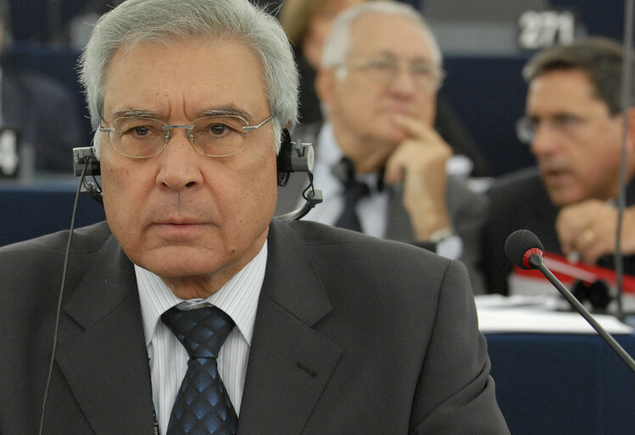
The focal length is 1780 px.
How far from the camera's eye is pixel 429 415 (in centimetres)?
280

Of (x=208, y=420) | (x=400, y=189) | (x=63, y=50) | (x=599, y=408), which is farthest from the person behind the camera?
(x=63, y=50)

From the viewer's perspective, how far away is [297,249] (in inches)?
125

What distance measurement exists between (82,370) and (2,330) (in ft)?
0.50

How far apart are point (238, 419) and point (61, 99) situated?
5.80 meters

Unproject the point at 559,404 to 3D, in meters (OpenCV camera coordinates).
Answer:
(0.48, 0.37, 3.53)

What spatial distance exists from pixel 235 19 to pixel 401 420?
0.68 meters

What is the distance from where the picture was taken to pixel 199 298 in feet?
9.59

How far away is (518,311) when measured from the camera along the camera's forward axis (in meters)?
4.17

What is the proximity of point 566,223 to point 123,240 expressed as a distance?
11.4ft

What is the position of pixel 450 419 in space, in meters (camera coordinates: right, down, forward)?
(0.20, 0.31, 2.74)

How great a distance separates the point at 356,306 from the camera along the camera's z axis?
296cm

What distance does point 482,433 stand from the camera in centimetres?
272

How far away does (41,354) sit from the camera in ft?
9.28

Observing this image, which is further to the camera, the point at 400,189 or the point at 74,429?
the point at 400,189

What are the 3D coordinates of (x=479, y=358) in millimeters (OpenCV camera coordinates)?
(268, 232, 2945)

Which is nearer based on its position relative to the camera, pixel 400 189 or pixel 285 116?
pixel 285 116

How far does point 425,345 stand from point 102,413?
1.75 ft

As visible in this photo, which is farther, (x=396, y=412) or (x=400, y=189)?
(x=400, y=189)

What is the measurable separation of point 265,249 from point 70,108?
5.43 m

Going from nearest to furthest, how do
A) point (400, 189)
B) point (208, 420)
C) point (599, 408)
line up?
point (208, 420), point (599, 408), point (400, 189)

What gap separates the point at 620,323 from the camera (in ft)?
12.3

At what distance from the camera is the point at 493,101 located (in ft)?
30.1
